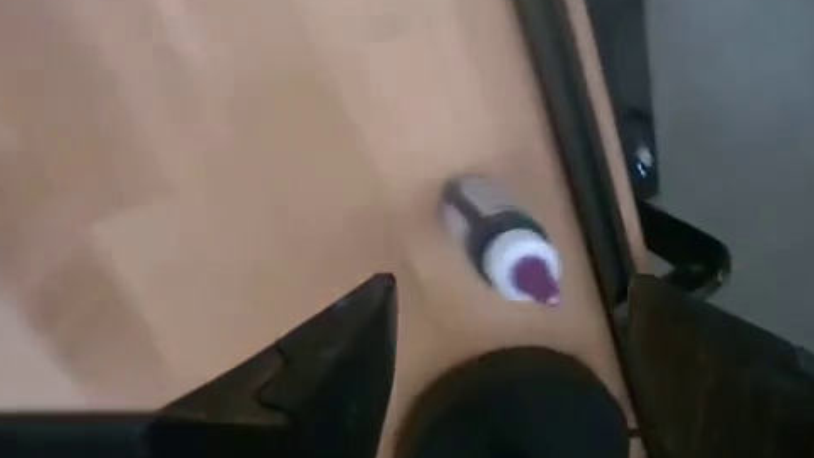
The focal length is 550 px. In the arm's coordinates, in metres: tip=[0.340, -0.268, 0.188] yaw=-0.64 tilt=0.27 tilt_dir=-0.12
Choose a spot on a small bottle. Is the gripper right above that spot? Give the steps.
Small bottle: at (512, 255)
Where the gripper would land: (386, 164)
Offset right in the image: about 0.039 m
Offset up in the image: about -0.024 m
Image right, in the arm's axes = (cos(yaw), sin(yaw)) = (cos(-0.64), sin(-0.64)) = (0.802, -0.597)
Image up, in the arm's axes = (-sin(yaw), cos(yaw)) = (0.597, 0.802)
Move = offset right * image right + offset up * image up = 0.039 * (0.802, -0.597) + (-0.024) * (0.597, 0.802) = (0.017, -0.043) m
New position = tip + move = (0.340, -0.268) + (0.017, -0.043) = (0.357, -0.311) m
Distance to move = sqrt(0.017^2 + (-0.043)^2) = 0.046 m
Lined up (within 0.02 m)? 0.046 >= 0.02, so no
